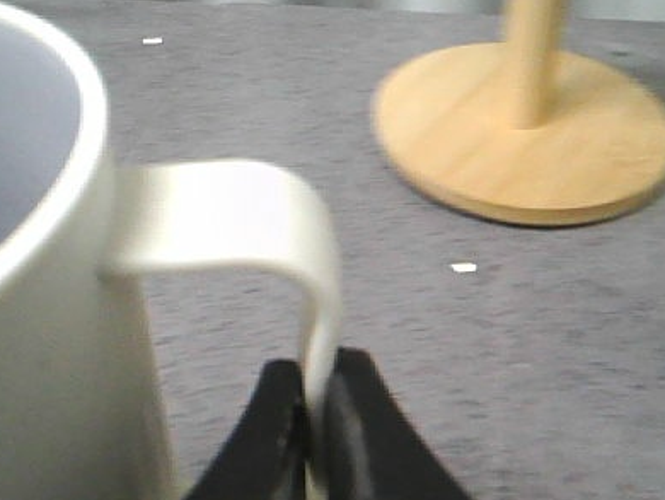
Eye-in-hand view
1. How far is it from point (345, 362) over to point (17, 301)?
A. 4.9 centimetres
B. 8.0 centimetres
A
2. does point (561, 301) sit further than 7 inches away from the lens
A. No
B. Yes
B
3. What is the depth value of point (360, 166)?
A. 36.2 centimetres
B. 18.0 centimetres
A
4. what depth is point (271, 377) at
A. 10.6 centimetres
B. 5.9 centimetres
A
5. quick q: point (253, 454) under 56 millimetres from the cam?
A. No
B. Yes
A
